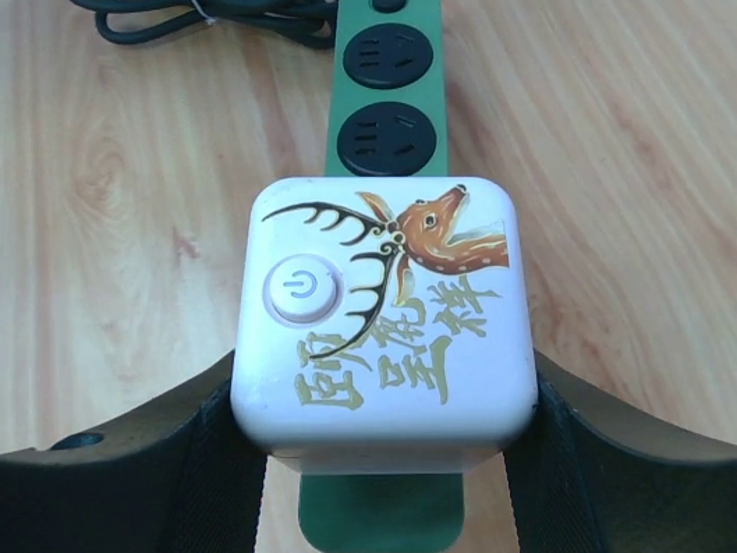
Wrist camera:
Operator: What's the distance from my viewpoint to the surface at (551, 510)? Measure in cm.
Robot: 9.8 cm
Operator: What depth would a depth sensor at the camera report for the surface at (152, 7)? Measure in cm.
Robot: 31.8 cm
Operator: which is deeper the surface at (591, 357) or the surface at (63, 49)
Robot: the surface at (63, 49)
